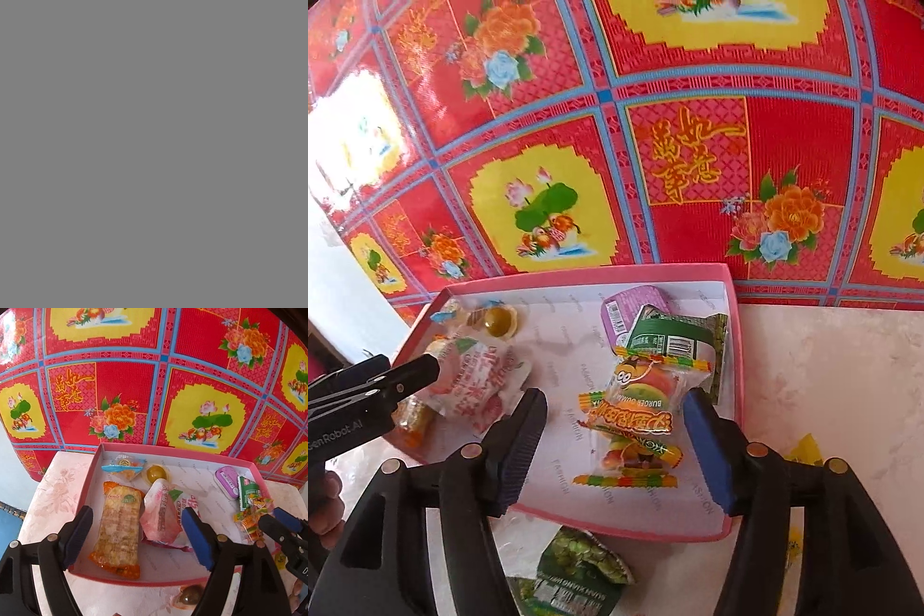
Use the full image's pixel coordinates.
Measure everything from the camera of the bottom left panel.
Prompt: I'm checking: the burger gummy packet at [251, 511] further than 0.39 metres from the camera? Reply YES or NO.
Response: NO.

Prompt: what depth is the point at [97, 471] at
I need it in meters.
Response: Approx. 0.184 metres.

Prompt: Give the depth of the small wrapped snack at [123, 465] relative to the camera. I need it in meters.
Response: Approx. 0.163 metres.

Prompt: So how far away from us is the pink pouch at [161, 514] in this picture (meters)?
Response: Approx. 0.130 metres.

